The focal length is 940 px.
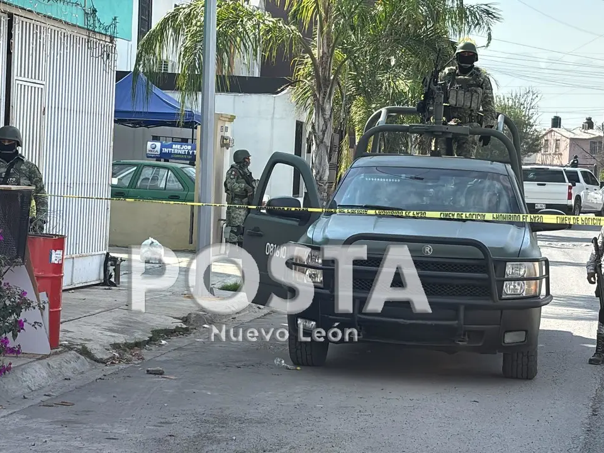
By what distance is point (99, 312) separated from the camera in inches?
395

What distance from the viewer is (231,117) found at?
17.0 m

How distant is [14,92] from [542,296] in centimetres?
613

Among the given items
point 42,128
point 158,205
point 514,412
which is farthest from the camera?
point 158,205

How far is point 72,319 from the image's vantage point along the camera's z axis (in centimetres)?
938

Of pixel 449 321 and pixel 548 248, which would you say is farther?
pixel 548 248

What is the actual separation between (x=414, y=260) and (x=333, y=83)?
334 inches

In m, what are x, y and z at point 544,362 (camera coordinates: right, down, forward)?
(2.21, 1.24, 8.63)

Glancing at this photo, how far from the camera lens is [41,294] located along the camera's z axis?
24.2ft

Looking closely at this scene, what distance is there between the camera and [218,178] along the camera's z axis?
16891 mm

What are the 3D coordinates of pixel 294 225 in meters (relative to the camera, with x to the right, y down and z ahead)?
(-0.07, -0.01, 8.63)

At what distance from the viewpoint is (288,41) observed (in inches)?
580

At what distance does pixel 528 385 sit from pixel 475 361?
44.8 inches

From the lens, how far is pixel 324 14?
14.9 metres

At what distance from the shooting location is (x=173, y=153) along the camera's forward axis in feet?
76.5

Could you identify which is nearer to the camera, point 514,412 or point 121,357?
point 514,412

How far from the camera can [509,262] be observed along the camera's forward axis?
7.18m

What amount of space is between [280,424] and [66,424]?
135 cm

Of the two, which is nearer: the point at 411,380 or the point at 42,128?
the point at 411,380

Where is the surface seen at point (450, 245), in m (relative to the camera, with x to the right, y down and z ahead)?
(1.13, 0.14, 7.17)

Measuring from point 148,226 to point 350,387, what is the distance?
36.1 ft

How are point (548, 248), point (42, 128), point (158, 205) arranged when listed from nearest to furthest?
1. point (42, 128)
2. point (158, 205)
3. point (548, 248)

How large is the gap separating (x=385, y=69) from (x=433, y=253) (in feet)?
32.3
